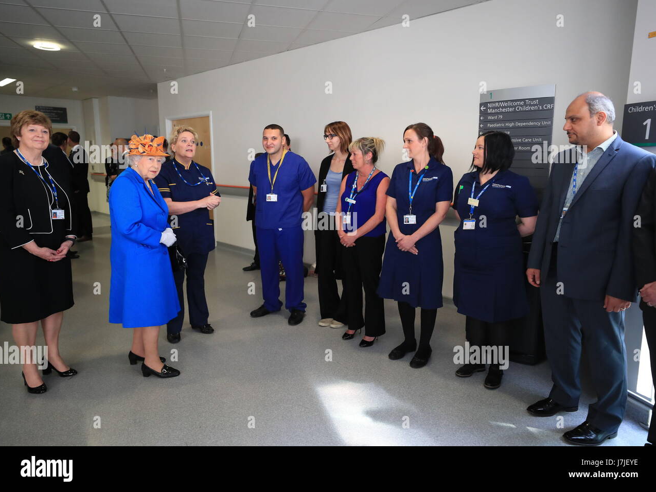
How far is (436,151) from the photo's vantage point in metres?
3.08

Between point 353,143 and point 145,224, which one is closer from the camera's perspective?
point 145,224

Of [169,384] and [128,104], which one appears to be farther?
[128,104]

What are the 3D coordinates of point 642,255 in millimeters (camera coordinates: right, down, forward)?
(1335, 40, 1892)

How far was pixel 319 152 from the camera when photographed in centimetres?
541

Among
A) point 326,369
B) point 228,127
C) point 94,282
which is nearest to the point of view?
point 326,369

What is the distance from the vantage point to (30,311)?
2.55 m

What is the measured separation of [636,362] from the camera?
93.7 inches

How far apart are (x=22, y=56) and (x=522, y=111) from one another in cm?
655

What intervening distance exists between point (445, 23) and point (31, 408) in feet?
13.9

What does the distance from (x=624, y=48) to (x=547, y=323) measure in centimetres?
201

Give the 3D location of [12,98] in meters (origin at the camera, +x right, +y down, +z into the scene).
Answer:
(-7.18, -3.35, 10.16)

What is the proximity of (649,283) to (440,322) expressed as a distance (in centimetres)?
210

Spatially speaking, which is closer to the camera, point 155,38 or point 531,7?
point 531,7

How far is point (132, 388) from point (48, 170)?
140cm

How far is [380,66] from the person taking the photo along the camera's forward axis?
4.58m

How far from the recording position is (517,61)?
3.58 metres

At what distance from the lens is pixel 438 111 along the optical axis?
13.6 ft

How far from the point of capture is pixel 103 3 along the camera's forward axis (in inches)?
157

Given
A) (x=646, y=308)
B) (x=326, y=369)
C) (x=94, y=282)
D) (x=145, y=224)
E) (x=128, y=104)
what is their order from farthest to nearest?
(x=128, y=104) → (x=94, y=282) → (x=326, y=369) → (x=145, y=224) → (x=646, y=308)

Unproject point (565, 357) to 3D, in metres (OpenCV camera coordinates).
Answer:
(1.23, 0.58, 2.31)
